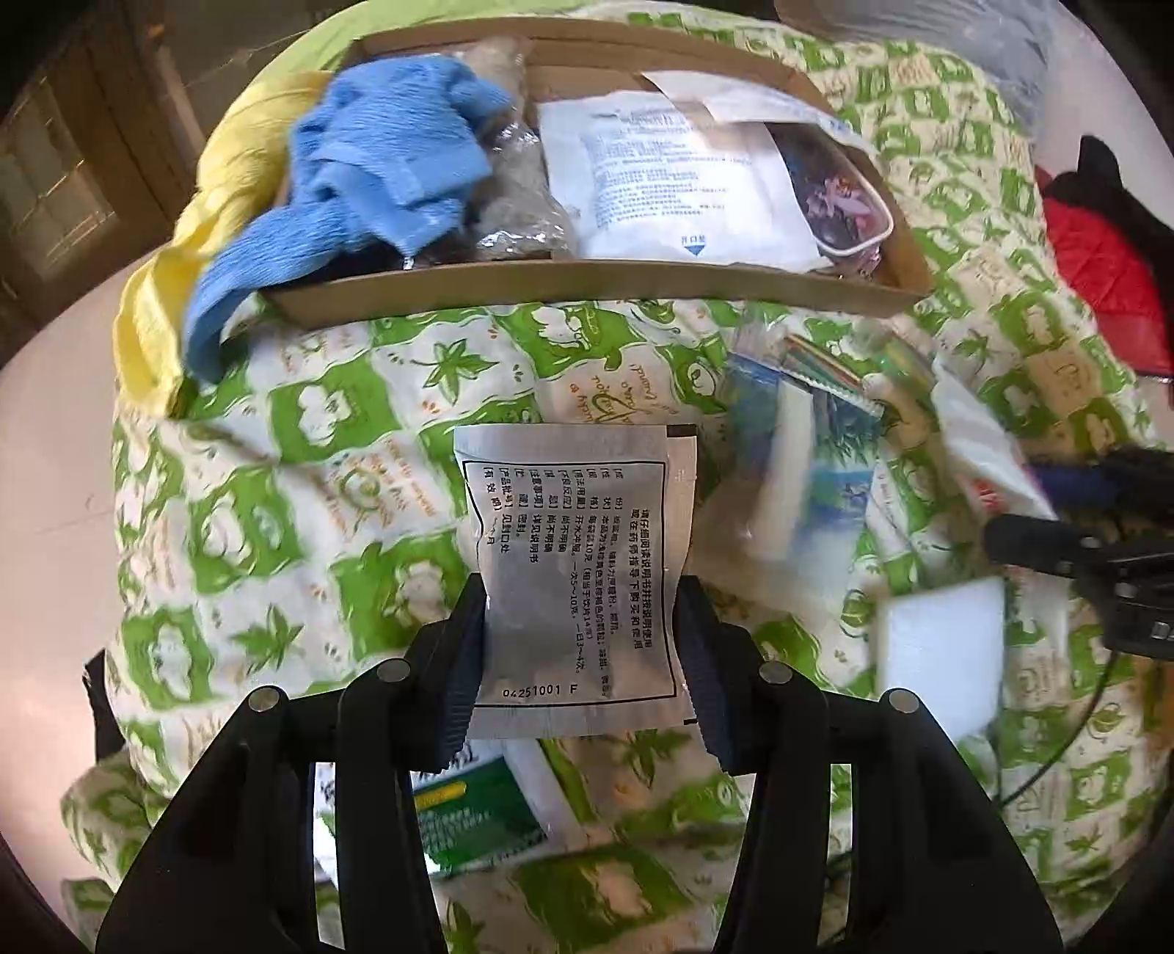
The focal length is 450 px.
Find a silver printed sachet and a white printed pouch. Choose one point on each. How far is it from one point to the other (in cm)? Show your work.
Silver printed sachet: pixel (573, 514), depth ~ 11.7 cm
White printed pouch: pixel (676, 169), depth ~ 16.2 cm
Difference across the image ~ 15.2 cm
Depth difference = 16.2 - 11.7 = 4.5 cm
Distance = sqrt(difference across the image**2 + depth difference**2) = sqrt(15.2**2 + 4.5**2) = 15.9 cm
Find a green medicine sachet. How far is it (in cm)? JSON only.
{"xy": [478, 808], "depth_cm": 10.7}
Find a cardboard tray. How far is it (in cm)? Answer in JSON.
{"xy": [588, 283], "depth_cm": 15.9}
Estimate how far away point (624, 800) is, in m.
0.12
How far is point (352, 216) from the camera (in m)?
0.11
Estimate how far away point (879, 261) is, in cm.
19.4
